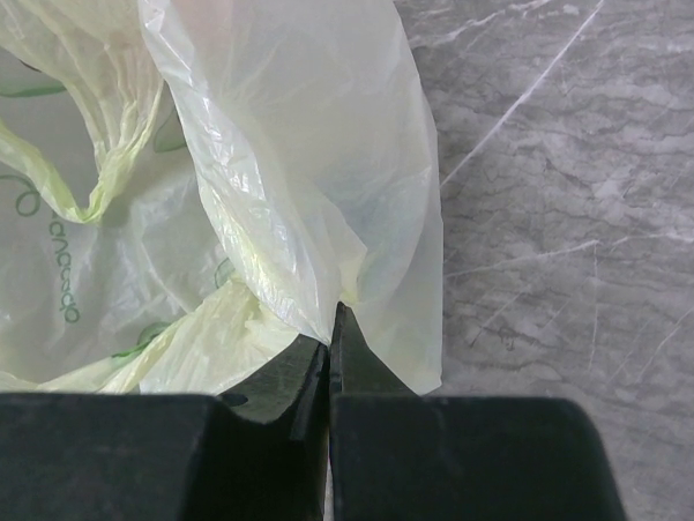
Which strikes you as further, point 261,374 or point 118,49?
point 118,49

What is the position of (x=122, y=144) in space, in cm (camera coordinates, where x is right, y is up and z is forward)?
(-13.5, 6.9, 27.2)

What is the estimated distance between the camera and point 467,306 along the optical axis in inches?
10.20

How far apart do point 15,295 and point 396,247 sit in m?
0.247

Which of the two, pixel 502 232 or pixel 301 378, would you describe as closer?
pixel 301 378

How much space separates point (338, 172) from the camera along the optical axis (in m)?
0.182

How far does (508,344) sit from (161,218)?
0.220 meters

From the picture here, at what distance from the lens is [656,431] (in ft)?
0.746

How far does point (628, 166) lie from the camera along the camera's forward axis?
242 mm

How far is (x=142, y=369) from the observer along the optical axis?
0.243 meters

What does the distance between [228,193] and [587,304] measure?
7.87 inches

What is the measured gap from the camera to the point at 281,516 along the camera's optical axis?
2.48 inches

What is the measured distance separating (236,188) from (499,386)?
188mm

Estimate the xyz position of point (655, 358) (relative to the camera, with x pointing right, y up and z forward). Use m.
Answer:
(0.159, -0.051, 0.230)

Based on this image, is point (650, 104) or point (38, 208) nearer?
point (650, 104)

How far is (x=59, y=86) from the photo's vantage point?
287mm

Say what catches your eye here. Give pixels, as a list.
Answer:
- film (306, 193)

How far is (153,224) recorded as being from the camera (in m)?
0.282
